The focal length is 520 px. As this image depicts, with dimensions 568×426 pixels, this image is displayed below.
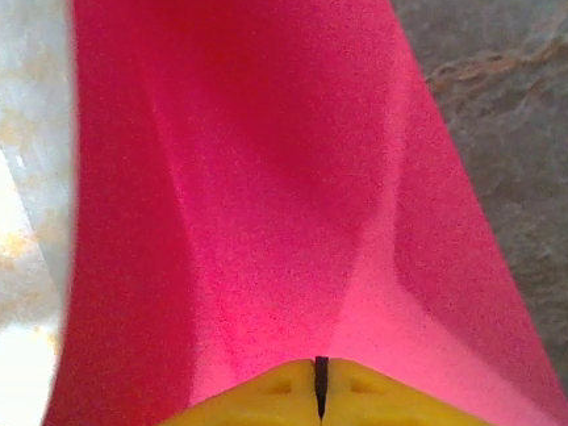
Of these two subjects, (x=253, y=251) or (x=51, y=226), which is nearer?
(x=253, y=251)

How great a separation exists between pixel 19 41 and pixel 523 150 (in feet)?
1.114

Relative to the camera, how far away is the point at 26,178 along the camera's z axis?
527mm

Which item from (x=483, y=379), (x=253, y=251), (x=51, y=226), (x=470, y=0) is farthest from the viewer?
(x=51, y=226)

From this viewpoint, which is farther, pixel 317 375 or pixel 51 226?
pixel 51 226

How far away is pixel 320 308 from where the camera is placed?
118mm

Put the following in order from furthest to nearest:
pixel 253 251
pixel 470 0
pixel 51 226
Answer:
pixel 51 226
pixel 253 251
pixel 470 0

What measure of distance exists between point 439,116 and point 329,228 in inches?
1.45

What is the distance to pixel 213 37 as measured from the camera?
11.2 cm

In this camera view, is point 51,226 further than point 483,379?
Yes

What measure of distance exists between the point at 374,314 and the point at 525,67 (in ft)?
0.194

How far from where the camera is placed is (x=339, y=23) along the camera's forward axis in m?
0.089

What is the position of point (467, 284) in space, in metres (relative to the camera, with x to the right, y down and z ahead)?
(0.031, 0.012, 0.086)

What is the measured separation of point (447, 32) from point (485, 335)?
5.1 centimetres

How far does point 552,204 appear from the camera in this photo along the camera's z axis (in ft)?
0.228

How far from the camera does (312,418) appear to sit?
71 millimetres

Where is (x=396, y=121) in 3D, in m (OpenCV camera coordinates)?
(0.019, -0.016, 0.087)

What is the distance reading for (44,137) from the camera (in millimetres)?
375

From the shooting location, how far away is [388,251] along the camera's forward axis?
0.098 metres

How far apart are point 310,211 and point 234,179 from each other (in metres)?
0.023

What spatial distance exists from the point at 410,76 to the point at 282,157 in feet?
0.121

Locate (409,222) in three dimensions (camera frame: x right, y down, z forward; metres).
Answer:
(0.023, 0.002, 0.092)

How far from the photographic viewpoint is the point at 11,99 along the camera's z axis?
17.01 inches
